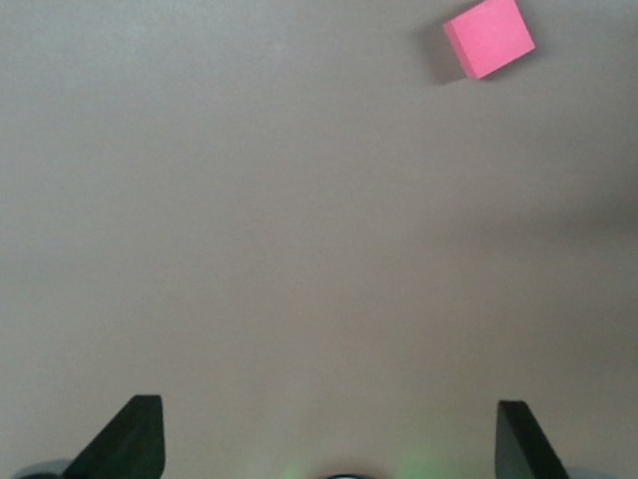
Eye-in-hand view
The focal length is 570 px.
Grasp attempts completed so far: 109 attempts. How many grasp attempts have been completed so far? A total of 109 grasp attempts have been completed so far.
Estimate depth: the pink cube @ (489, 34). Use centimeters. The pink cube @ (489, 34) sits about 49.9 cm away.
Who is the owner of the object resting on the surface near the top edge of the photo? The owner of that object cannot be determined from the photo.
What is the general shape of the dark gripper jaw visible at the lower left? A tapered wedge
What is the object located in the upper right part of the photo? A pink cube
